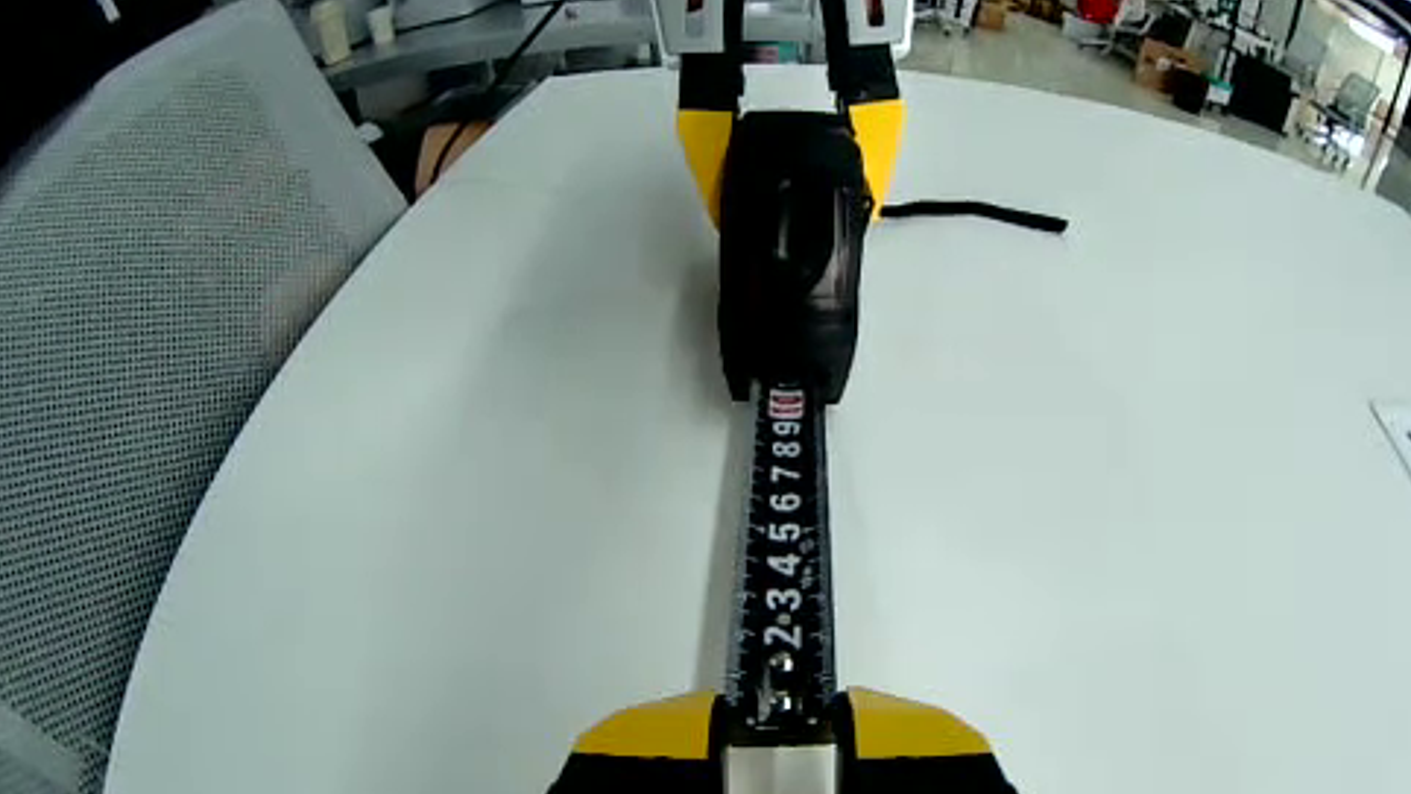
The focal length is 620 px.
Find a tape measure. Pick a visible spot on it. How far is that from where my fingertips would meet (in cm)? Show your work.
Where the fingertips would meet: pixel (808, 686), depth ~ 12.5 cm
Tape measure: pixel (783, 660), depth ~ 12.3 cm
Forward = object depth - fingertip depth = 12.3 - 12.5 = -0.2 cm
Right of the fingertips ~ -0.5 cm
Down from the fingertips ~ -0.7 cm
Straight-line distance = sqrt(forward**2 + right**2 + down**2) = sqrt((-0.2)**2 + (-0.5)**2 + (-0.7)**2) = 0.9 cm
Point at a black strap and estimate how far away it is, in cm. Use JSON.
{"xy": [911, 206], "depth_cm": 31.2}
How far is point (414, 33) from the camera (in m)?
1.019
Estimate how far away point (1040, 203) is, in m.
0.342
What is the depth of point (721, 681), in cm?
14.8
